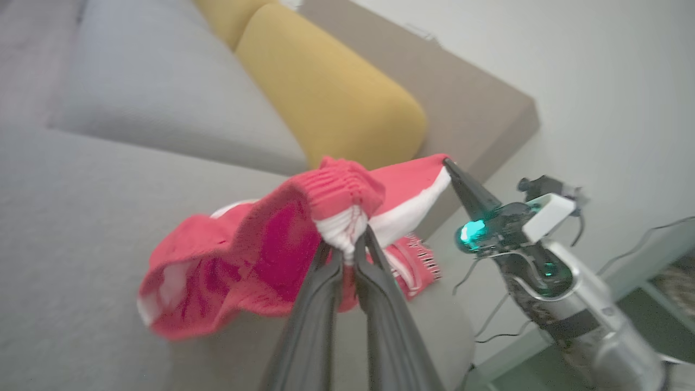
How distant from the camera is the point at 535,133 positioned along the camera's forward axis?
0.96 metres

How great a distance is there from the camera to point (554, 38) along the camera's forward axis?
91.3 cm

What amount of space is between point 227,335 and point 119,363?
0.09 metres

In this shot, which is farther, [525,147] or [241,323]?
[525,147]

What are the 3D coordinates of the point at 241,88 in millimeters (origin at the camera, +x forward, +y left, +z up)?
(947, 381, 429)

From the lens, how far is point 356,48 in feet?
4.28

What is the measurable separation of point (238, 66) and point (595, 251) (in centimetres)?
152.8

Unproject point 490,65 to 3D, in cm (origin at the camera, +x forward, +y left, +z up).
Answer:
(106.7, -58.7, 58.4)

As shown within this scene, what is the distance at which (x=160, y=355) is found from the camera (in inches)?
8.32

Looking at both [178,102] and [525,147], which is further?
[525,147]

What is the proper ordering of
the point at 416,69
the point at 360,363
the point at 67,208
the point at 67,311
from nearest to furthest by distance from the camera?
the point at 67,311 < the point at 67,208 < the point at 360,363 < the point at 416,69

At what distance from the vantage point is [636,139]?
0.79 metres

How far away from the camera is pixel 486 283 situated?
1.03 meters

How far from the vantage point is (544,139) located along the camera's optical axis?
3.087 feet

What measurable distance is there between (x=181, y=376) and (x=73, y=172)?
256mm

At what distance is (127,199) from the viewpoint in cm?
29.8

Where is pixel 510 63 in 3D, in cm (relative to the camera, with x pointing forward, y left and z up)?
(102.3, -64.2, 56.9)

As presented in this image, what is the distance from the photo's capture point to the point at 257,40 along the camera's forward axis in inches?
52.22

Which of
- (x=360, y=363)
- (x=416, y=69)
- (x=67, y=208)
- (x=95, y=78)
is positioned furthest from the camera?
(x=416, y=69)

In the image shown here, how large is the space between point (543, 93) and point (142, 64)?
1.27 metres

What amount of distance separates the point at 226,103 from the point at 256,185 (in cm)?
40.1

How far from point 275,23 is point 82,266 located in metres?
1.41

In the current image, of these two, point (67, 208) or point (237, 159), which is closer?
point (67, 208)
